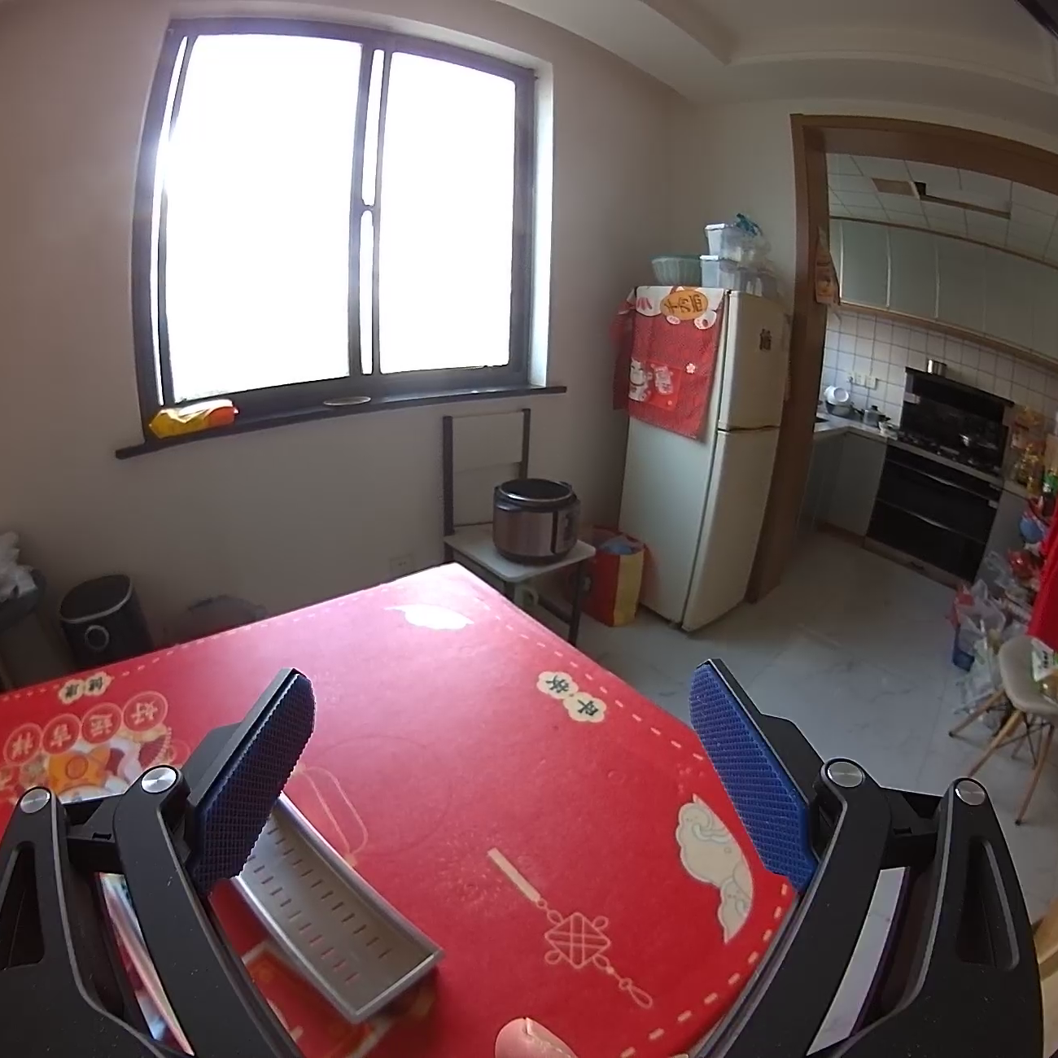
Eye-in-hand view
For someone facing the lens head-on, which arm, left or right, would have to reach across their body to touch the perforated steel tray at (349, 942)?
a) right
b) left
Answer:
b
Going by the picture, should the perforated steel tray at (349, 942) be shifted right or left to make it less off-centre?
a) right
b) left
Answer:
a
Suppose two copies of the fridge at (692, 497) slid sideways at the same speed in opposite directions. Which way, left or right, is the one that exits the photo last going?
a) right
b) left
Answer:
b
